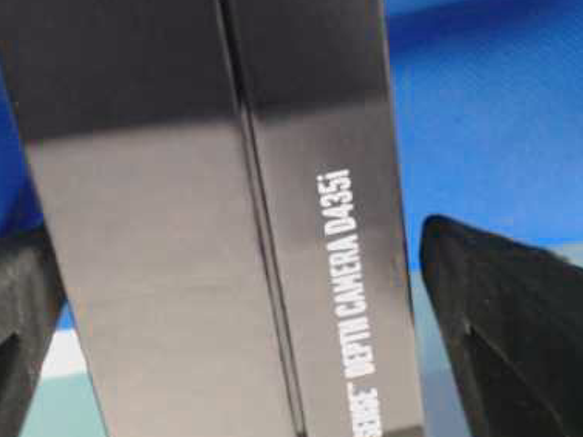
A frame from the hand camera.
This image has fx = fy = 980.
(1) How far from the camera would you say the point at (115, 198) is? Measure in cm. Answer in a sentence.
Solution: The camera sees the point at (115, 198) at a depth of 13.6 centimeters.
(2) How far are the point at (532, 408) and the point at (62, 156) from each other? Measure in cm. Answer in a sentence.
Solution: The distance of the point at (532, 408) from the point at (62, 156) is about 7.2 centimeters.
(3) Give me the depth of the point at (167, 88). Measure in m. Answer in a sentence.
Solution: The distance between the lens and the point at (167, 88) is 0.129 meters.
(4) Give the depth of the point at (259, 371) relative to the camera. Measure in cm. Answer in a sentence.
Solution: The camera is separated from the point at (259, 371) by 15.6 centimeters.
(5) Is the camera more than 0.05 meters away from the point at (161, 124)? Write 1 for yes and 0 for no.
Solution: 1
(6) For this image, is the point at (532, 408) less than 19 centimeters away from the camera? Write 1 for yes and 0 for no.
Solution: 1
